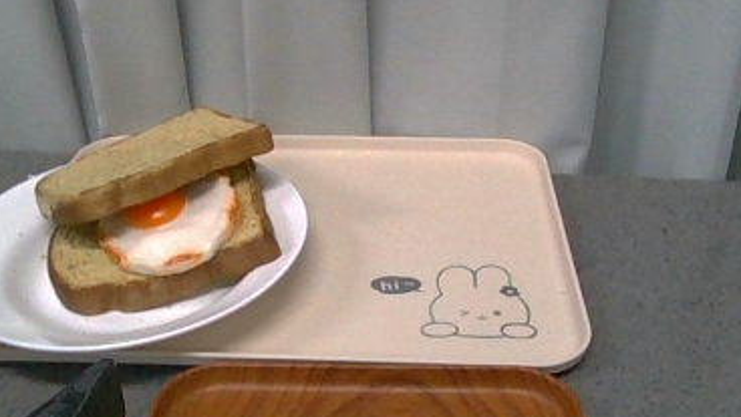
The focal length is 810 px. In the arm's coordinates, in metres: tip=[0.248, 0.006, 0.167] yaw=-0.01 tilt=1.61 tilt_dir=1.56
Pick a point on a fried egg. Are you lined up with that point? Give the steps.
Fried egg: pixel (176, 230)
Going straight down, the gripper lands: below the picture
Offset right in the picture ≈ -0.136 m
Offset up in the picture ≈ 0.353 m
Picture right, in the arm's axes = (cos(yaw), sin(yaw)) = (cos(-0.01), sin(-0.01)) = (1.000, -0.010)
Picture up, in the arm's axes = (-sin(yaw), cos(yaw)) = (0.010, 1.000)
Move = offset right · picture right + offset up · picture up = -0.136 · (1.000, -0.010) + 0.353 · (0.010, 1.000) = (-0.132, 0.354) m
Goal = tip + move = (0.248, 0.006) + (-0.132, 0.354) = (0.116, 0.360) m
Distance to move = √((-0.132)² + 0.354²) = 0.378 m
Lined up (within 0.02 m)? 0.378 ≥ 0.02, so no
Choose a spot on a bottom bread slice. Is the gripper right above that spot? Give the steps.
Bottom bread slice: pixel (91, 285)
Going straight down, the gripper lands: below the picture
Offset right in the picture ≈ -0.180 m
Offset up in the picture ≈ 0.316 m
Picture right, in the arm's axes = (cos(yaw), sin(yaw)) = (cos(-0.01), sin(-0.01)) = (1.000, -0.010)
Picture up, in the arm's axes = (-sin(yaw), cos(yaw)) = (0.010, 1.000)
Move = offset right · picture right + offset up · picture up = -0.180 · (1.000, -0.010) + 0.316 · (0.010, 1.000) = (-0.177, 0.318) m
Goal = tip + move = (0.248, 0.006) + (-0.177, 0.318) = (0.071, 0.324) m
Distance to move = √((-0.177)² + 0.318²) = 0.364 m
Lined up (within 0.02 m)? 0.364 ≥ 0.02, so no
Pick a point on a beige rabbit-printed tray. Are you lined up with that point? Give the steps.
Beige rabbit-printed tray: pixel (435, 260)
Going straight down, the gripper lands: below the picture
Offset right in the picture ≈ 0.027 m
Offset up in the picture ≈ 0.380 m
Picture right, in the arm's axes = (cos(yaw), sin(yaw)) = (cos(-0.01), sin(-0.01)) = (1.000, -0.010)
Picture up, in the arm's axes = (-sin(yaw), cos(yaw)) = (0.010, 1.000)
Move = offset right · picture right + offset up · picture up = 0.027 · (1.000, -0.010) + 0.380 · (0.010, 1.000) = (0.031, 0.380) m
Goal = tip + move = (0.248, 0.006) + (0.031, 0.380) = (0.279, 0.386) m
Distance to move = √(0.031² + 0.380²) = 0.381 m
Lined up (within 0.02 m)? 0.381 ≥ 0.02, so no
